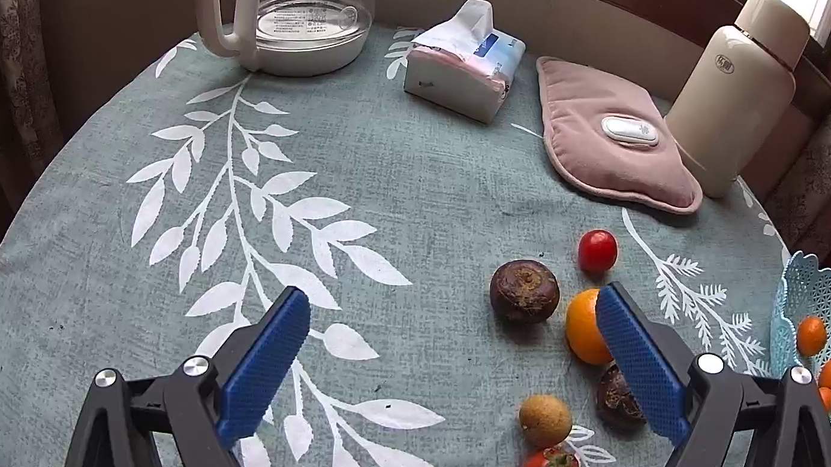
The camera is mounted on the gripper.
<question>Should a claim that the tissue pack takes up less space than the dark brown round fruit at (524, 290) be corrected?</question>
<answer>yes</answer>
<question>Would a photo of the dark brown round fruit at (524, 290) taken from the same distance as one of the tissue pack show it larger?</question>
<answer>no</answer>
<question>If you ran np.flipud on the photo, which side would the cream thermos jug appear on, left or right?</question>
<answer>right</answer>
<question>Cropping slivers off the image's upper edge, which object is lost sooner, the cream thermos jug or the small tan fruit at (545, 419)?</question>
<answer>the cream thermos jug</answer>
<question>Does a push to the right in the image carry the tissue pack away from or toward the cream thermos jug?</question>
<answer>toward</answer>
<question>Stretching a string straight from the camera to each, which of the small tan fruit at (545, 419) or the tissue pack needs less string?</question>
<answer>the small tan fruit</answer>
